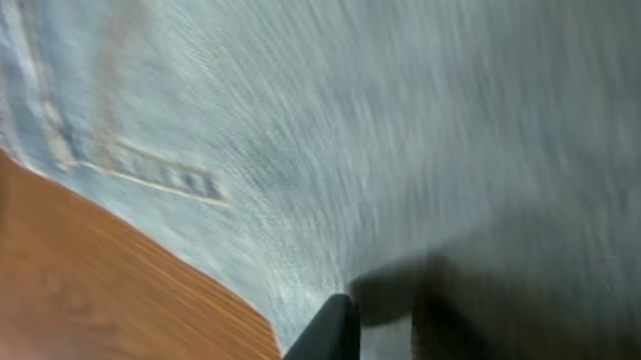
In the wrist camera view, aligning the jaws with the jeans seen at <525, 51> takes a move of 23 mm to the right and 45 mm up.
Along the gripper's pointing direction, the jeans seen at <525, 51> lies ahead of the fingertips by 14 mm.
